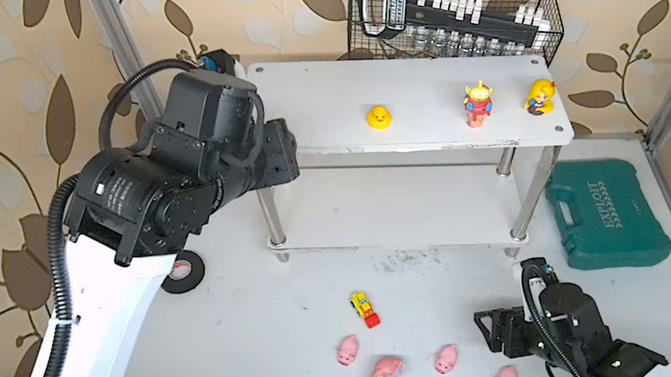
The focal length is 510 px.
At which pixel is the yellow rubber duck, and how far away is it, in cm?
(378, 118), 73.9 cm
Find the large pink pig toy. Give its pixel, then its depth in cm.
(384, 371), 82.4 cm
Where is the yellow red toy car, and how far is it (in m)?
(362, 302), 0.930 m
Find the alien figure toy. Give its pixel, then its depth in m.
(478, 105), 0.717 m
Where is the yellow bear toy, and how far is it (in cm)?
(538, 100), 76.0 cm
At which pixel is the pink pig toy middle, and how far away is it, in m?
(445, 360), 0.862 m
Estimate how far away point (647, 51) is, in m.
1.07
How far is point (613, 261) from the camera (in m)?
0.97
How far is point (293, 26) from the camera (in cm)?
102.6
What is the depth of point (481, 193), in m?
1.04
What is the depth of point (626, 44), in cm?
105.9
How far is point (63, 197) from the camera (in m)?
0.38
